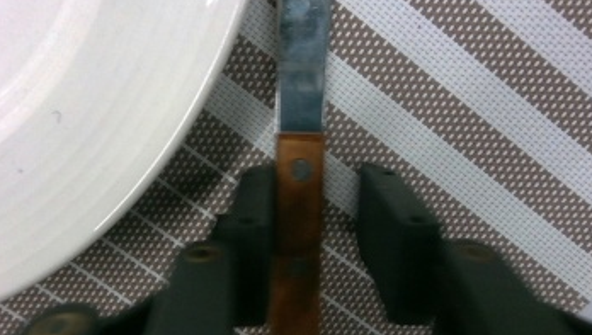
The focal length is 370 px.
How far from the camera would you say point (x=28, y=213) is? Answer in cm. Estimated at 8.2 centimetres.
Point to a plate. (x=53, y=92)
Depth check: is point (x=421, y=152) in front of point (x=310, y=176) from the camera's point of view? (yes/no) No.
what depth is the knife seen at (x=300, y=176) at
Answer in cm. It's about 9.1 centimetres away.
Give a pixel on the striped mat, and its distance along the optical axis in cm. (x=478, y=118), 11.0 centimetres
